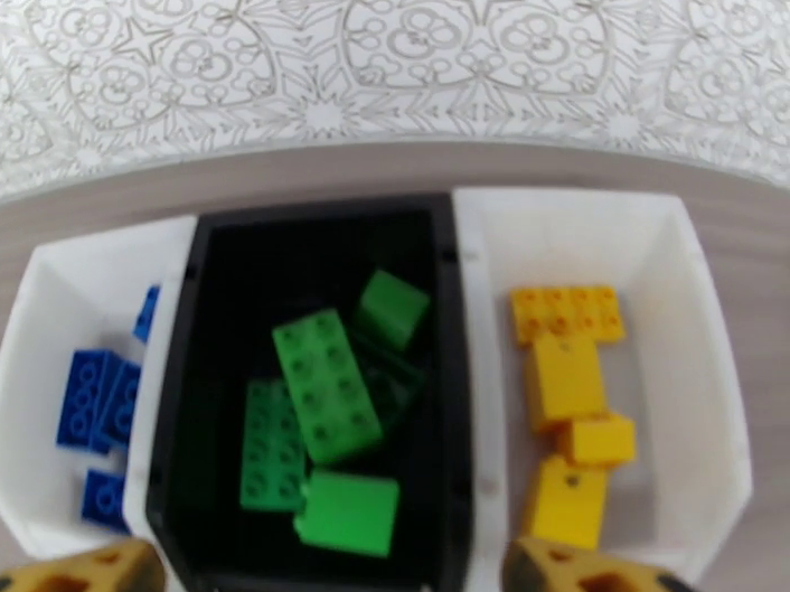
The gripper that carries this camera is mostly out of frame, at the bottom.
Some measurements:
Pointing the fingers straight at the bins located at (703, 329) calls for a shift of 15.5cm right and 1.8cm up.
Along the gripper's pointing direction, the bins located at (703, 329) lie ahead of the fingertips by 7.9cm.
